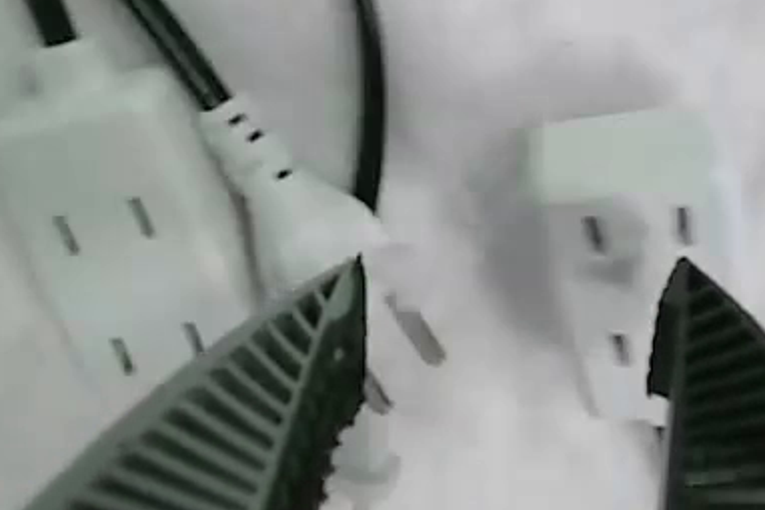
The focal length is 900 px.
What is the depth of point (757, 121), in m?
0.149
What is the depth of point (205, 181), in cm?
13.8
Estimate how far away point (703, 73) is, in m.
0.146
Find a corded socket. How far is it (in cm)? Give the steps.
Position in the image: (627, 187)
Edges: (552, 282), (727, 252)
Span in pixels = sqrt((727 - 552)^2 + (282 - 252)^2) = 178 px
Real span ≈ 2.9 cm
Distance = focal length * real span / span in pixels = 900 * 2.9 / 178 = 14.7 cm
